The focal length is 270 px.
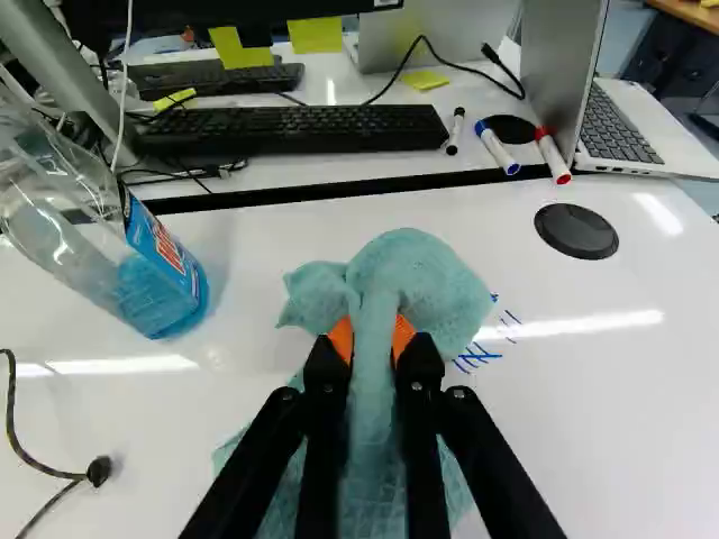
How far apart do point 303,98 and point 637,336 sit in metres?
0.60

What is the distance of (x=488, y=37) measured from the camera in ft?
1.76

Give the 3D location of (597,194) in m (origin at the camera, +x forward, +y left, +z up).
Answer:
(0.345, -0.295, 0.111)

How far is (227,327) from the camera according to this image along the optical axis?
0.822ft

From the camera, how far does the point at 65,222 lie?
14.5cm

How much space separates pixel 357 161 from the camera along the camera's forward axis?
1.276 ft

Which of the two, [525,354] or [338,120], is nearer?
[525,354]

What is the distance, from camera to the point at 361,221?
327mm

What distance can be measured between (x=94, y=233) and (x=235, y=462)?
15.9 cm

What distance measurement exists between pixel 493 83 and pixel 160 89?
2.090 feet

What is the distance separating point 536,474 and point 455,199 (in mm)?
288

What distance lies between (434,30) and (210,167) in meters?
0.49

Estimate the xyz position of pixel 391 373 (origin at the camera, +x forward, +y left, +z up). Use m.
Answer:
(0.119, -0.010, -0.041)

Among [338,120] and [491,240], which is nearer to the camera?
[491,240]

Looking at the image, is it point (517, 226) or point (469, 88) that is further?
point (469, 88)

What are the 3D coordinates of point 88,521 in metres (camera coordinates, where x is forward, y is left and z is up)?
(0.168, 0.188, -0.161)

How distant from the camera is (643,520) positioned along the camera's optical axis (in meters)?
0.17

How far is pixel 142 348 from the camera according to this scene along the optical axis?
9.39 inches

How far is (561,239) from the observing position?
0.30m

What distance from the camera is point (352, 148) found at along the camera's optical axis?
390 mm

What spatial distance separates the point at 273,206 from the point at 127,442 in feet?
0.89

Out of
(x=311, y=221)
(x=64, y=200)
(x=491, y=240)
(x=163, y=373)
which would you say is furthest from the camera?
(x=311, y=221)

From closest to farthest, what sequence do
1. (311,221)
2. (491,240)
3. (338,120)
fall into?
(491,240)
(311,221)
(338,120)
